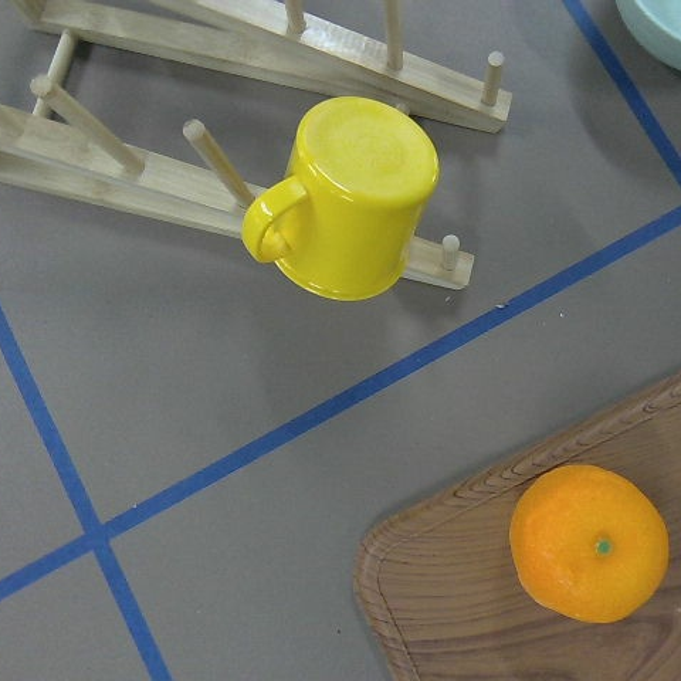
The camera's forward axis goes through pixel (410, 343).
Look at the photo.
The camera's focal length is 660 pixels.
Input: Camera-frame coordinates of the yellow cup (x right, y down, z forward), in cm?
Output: (-3.3, -5.2, 28.8)
